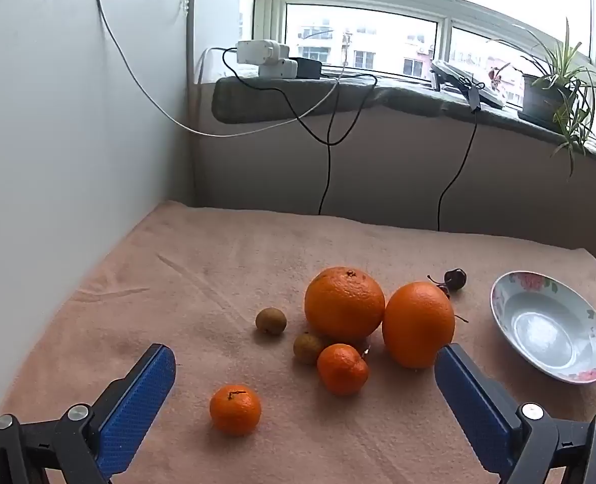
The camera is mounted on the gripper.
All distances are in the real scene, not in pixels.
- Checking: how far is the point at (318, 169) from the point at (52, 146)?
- Somewhere around 44.5 cm.
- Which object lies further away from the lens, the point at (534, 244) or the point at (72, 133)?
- It would be the point at (534, 244).
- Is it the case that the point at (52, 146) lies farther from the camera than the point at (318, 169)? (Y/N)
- N
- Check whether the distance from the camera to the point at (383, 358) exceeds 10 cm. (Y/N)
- Y
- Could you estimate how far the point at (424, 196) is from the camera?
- Close to 56.4 cm.
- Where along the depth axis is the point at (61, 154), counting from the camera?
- Around 24.9 cm.
